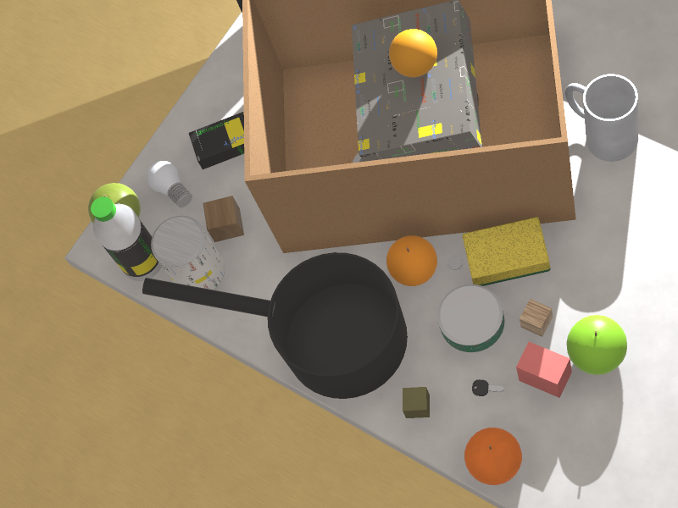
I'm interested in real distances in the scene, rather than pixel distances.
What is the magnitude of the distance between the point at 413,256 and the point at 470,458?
283mm

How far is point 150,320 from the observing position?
2756mm

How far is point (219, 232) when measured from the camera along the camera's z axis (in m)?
2.058

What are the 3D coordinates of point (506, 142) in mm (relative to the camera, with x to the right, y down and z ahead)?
(231, -153, 2059)

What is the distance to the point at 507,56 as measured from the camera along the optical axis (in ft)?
6.938

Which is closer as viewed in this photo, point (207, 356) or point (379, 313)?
point (379, 313)

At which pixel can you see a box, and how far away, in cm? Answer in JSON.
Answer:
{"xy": [219, 140], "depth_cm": 211.7}

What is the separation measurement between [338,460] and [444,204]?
777 millimetres

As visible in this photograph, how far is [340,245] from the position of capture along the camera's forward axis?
6.698ft

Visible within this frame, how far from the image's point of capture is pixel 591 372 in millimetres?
1869

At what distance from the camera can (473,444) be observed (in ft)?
6.013

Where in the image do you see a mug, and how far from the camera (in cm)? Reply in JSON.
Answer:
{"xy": [608, 104], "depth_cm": 201.3}

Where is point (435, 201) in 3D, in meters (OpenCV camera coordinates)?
(0.124, -0.068, 1.929)

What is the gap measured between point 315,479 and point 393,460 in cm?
13.9

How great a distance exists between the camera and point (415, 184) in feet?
6.188

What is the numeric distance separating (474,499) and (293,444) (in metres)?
0.332

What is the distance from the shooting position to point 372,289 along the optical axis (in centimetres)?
200.4

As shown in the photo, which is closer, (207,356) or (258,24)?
(258,24)
